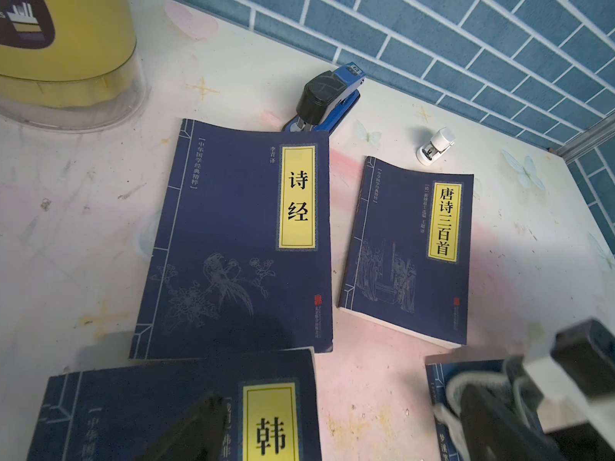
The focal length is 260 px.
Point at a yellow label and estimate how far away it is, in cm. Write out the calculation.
Location: (270, 408)
Opposite edges: (243, 421), (297, 421)
Size in pixels = 297 - 243 = 54 px
Physical size: about 2.7 cm
Depth = focal length * physical size / size in pixels = 260 * 2.7 / 54 = 13.0 cm
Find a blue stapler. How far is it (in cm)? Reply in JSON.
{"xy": [329, 98], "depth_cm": 24.0}
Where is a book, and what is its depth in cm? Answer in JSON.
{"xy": [237, 290], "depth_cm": 19.0}
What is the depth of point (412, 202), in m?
0.303
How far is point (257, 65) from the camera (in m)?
0.299
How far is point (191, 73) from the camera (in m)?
0.257
